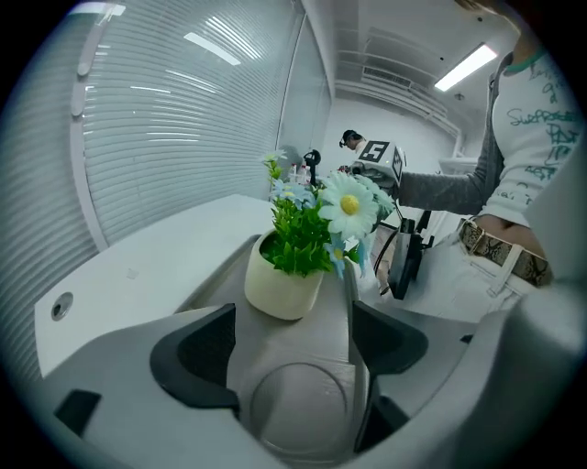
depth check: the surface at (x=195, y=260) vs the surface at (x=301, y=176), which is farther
surface at (x=301, y=176)
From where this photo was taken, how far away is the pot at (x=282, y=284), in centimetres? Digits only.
13.9
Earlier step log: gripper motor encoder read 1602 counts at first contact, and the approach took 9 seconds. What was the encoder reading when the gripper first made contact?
1602 counts
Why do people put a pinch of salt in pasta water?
To season the pasta
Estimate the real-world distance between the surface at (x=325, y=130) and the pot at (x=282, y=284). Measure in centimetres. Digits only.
321.0
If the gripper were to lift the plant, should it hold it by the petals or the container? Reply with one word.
Container
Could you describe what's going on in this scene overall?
A gripper with black-tipped jaws is facing a cream container of artificial-looking daisies and greenery, beside a white tabletop. Closed blinds cover the left side, and a person in a white top with green writing stands on the right. Another person in a dark cap is in the background of the brightly lit room.
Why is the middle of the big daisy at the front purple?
The middle of that daisy is yellow, not purple.
